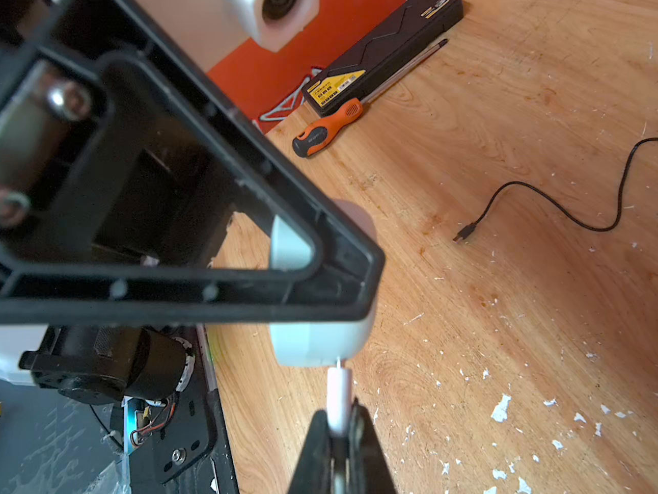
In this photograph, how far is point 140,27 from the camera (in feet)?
0.233

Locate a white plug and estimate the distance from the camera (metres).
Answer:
(337, 399), 0.088 metres

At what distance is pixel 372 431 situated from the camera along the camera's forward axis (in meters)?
0.086

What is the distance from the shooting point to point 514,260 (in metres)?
0.300

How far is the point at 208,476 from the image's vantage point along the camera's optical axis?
34.3 cm

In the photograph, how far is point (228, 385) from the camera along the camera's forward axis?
1.238 ft

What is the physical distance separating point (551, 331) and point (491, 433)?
0.087 meters

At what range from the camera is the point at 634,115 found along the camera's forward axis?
30.9cm

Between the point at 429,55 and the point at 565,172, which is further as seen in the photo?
the point at 429,55

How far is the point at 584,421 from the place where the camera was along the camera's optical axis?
23.3 cm

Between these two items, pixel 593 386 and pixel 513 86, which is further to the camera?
pixel 513 86

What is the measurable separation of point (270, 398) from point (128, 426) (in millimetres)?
193

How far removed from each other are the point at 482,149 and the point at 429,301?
0.565 feet

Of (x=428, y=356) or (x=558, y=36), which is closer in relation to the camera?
(x=428, y=356)

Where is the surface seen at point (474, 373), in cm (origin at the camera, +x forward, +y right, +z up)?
(27.6, 11.8, -9.5)

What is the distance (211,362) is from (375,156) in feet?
1.000

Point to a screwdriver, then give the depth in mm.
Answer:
(328, 127), 471 mm

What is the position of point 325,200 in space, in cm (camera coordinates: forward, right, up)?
(7.9, -0.1, 1.0)

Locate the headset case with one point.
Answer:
(317, 342)

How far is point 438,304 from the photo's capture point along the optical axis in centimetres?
31.4
